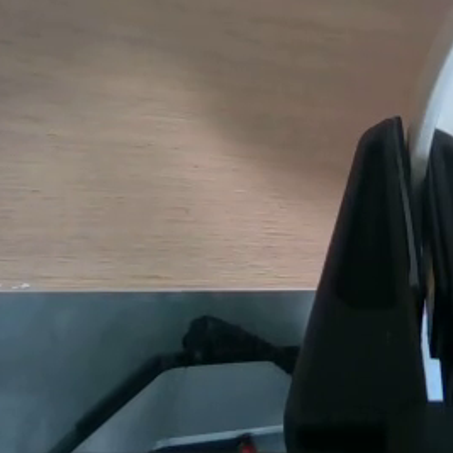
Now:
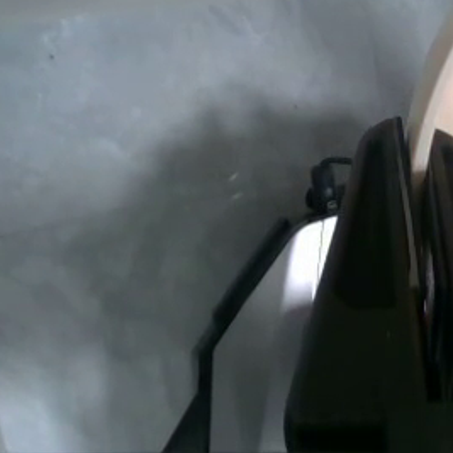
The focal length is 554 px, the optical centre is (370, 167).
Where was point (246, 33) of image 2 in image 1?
hidden
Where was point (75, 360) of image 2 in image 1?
out of view
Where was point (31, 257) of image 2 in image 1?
out of view
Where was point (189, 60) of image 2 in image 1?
hidden
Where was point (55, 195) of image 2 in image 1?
out of view
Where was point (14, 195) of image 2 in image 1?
out of view
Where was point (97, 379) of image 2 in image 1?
out of view
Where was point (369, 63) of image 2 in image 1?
hidden
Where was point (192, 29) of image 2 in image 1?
hidden
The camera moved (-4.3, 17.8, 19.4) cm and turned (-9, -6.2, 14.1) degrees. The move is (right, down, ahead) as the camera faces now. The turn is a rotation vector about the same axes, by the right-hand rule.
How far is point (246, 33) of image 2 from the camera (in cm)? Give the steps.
In image 1: hidden, so can't triangulate
Estimated depth ≈ 72.6 cm
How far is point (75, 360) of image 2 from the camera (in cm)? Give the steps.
In image 1: out of view, so can't triangulate
Estimated depth ≈ 66.2 cm
